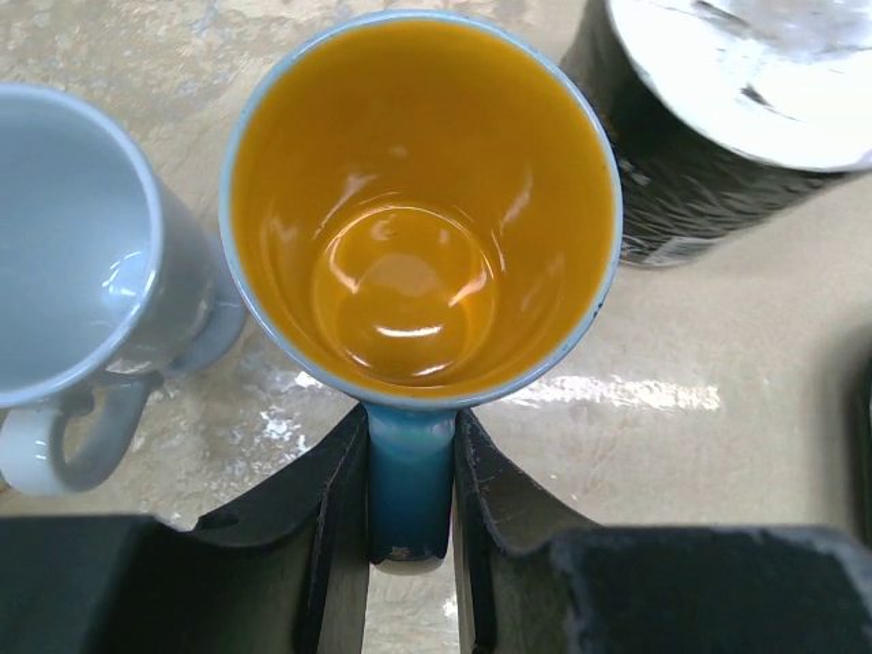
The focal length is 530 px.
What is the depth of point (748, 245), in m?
0.237
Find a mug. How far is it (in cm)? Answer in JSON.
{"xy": [423, 191], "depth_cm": 14.9}
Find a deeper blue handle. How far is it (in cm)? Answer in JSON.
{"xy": [410, 442], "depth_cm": 11.5}
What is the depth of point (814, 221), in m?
0.239
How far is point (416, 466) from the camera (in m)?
0.116
